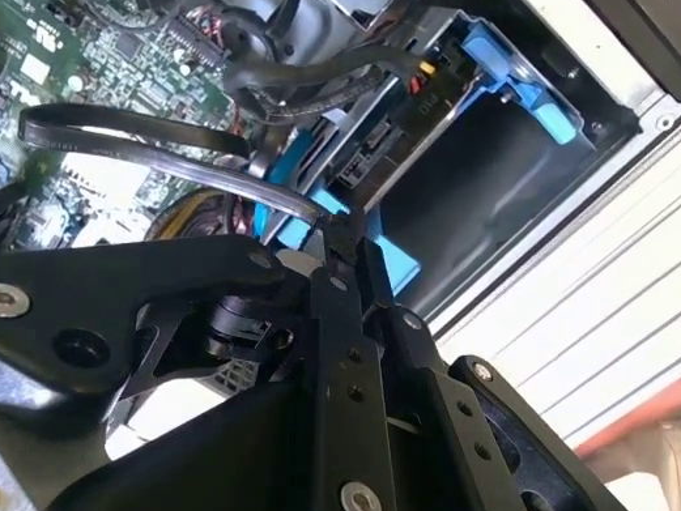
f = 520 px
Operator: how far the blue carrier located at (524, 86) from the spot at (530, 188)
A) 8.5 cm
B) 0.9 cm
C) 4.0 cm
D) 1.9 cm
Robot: C
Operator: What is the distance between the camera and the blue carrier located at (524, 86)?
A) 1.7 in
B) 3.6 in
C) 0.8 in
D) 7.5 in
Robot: D
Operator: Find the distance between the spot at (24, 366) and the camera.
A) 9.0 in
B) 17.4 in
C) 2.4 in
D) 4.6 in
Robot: C
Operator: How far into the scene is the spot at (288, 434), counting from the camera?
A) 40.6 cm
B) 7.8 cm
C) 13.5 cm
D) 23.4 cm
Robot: B
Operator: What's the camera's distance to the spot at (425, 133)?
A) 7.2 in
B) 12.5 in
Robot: A
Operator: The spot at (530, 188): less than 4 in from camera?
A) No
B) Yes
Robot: A
